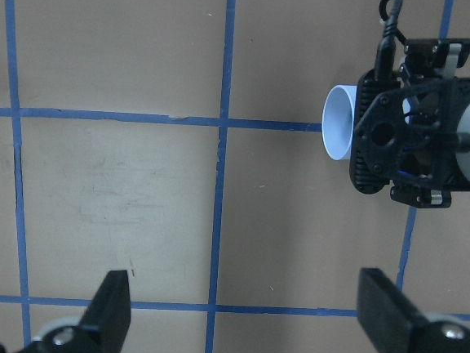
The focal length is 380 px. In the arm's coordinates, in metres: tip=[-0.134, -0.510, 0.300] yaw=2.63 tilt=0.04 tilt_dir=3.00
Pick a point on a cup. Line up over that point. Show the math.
Cup: at (338, 109)
Going straight down, the gripper lands at: (222, 168)
Offset right in the image ≈ 0.131 m
Offset up in the image ≈ 0.068 m
Image right, in the arm's axes = (cos(yaw), sin(yaw)) = (cos(2.63), sin(2.63)) = (-0.872, 0.490)
Image up, in the arm's axes = (-sin(yaw), cos(yaw)) = (-0.490, -0.872)
Move = offset right × image right + offset up × image up = 0.131 × (-0.872, 0.490) + 0.068 × (-0.490, -0.872) = (-0.148, 0.005) m
Goal = tip + move = (-0.134, -0.510) + (-0.148, 0.005) = (-0.282, -0.505) m
Length of the move = √((-0.148)² + 0.005²) = 0.148 m
Lined up before moving (within 0.02 m)? 0.148 ≥ 0.02, so no
